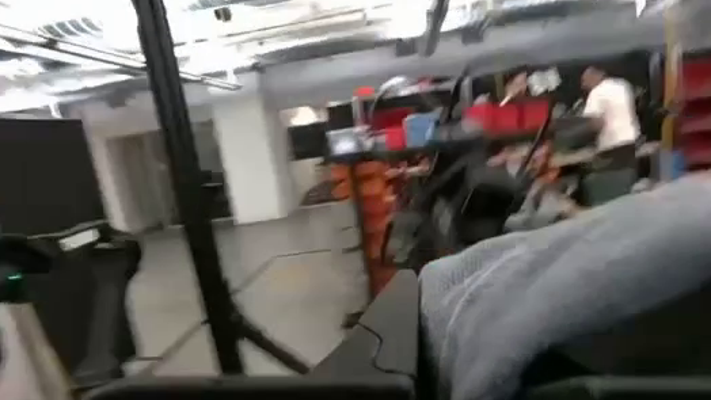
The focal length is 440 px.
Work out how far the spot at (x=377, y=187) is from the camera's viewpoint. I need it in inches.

108.1 inches

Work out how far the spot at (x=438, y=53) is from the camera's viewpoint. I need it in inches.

195.5 inches

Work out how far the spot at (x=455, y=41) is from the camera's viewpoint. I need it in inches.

193.2 inches

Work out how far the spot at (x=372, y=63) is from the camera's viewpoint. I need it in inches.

204.4 inches

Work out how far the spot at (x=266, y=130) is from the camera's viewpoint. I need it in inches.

219.3 inches

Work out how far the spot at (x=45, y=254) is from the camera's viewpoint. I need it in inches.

28.5 inches

